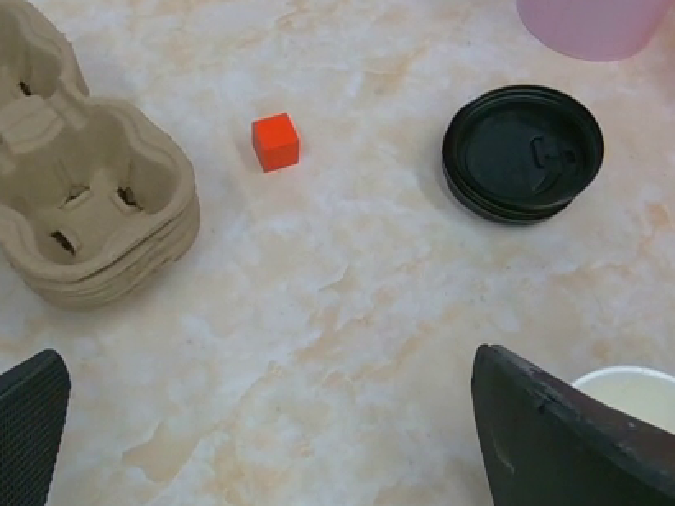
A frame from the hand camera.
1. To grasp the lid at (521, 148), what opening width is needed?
Approximately 9.7 cm
